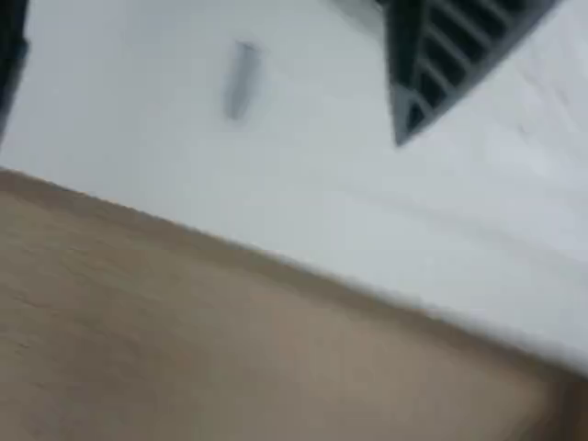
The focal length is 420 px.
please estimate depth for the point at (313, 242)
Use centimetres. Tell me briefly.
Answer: About 28.5 centimeters.
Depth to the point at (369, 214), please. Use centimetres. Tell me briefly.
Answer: That's 28.8 centimeters.
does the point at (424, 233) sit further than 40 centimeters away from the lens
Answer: No.
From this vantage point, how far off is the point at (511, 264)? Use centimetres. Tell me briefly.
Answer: The depth is 28.8 centimeters.
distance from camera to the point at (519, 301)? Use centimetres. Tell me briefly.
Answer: Its depth is about 28.6 centimeters.
